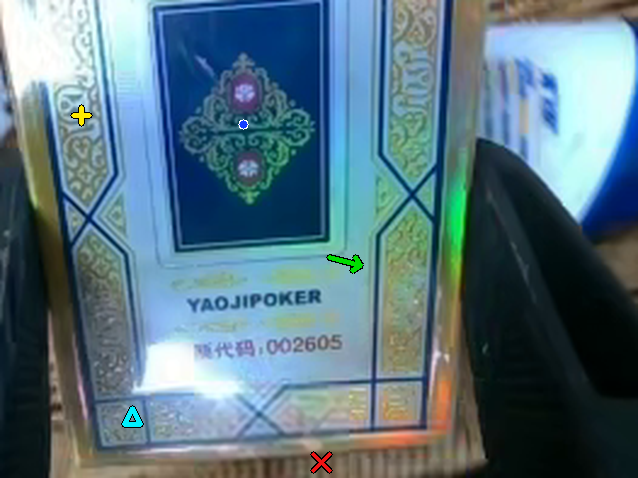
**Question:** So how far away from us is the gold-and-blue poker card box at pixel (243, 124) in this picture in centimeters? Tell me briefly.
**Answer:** Roughly 10.3 cm from the viewpoint.

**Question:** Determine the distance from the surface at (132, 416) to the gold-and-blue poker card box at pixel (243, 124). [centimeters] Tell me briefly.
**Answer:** Around 5.3 cm.

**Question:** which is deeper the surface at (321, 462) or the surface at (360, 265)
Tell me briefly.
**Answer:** The surface at (321, 462), I'd say.

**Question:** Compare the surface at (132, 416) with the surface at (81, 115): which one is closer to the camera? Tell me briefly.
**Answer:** The surface at (81, 115), by the look of it.

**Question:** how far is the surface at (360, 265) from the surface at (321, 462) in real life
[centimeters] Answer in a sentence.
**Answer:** My estimate is 6.4 cm.

